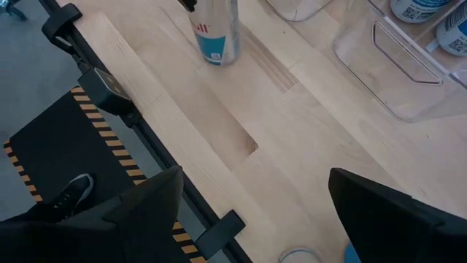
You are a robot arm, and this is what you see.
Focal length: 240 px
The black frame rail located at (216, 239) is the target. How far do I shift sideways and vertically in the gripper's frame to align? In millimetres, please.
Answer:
Left by 32 mm, down by 154 mm
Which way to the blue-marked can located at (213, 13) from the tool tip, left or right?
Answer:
Left
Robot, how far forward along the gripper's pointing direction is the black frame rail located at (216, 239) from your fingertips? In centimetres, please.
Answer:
11.5 cm
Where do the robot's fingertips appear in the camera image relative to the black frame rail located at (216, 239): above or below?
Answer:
Above
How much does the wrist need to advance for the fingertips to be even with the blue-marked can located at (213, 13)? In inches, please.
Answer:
5.7 in
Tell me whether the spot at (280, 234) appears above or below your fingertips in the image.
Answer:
Below
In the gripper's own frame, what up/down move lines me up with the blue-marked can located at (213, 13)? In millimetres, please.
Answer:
Up by 83 mm
